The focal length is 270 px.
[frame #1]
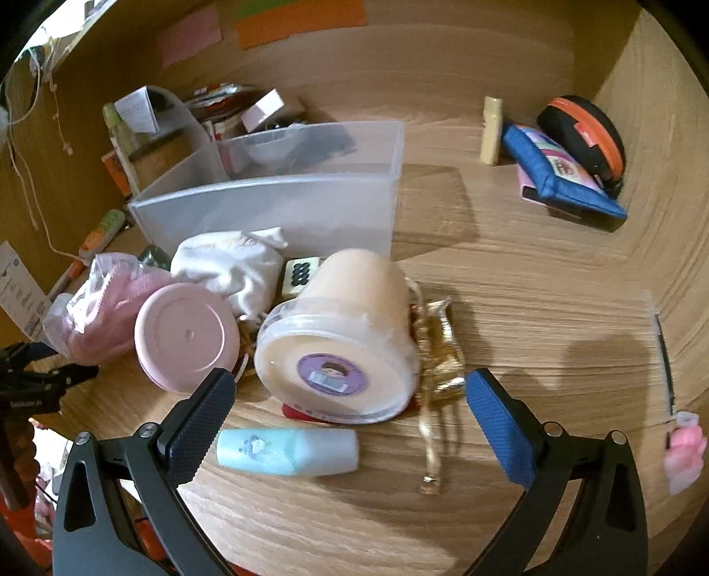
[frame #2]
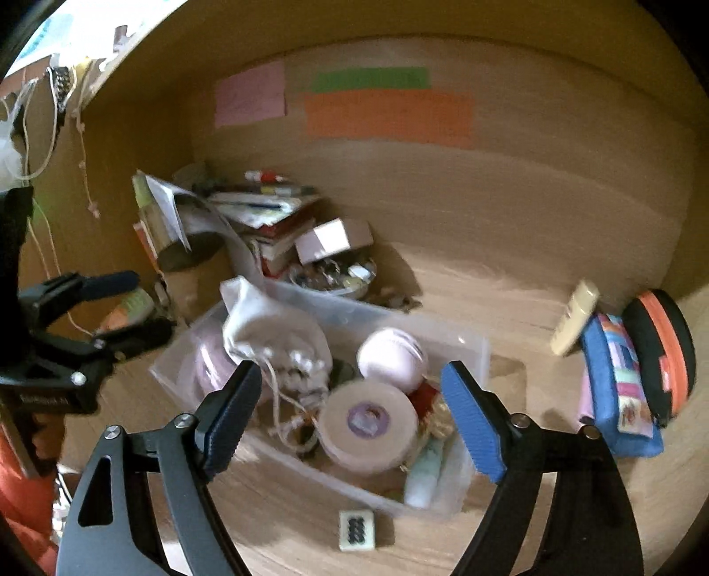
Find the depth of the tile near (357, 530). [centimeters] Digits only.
14.3
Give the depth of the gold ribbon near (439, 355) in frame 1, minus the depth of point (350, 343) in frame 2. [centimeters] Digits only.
-15.7
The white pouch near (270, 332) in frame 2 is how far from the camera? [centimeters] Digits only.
20.3
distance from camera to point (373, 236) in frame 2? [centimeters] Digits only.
36.3
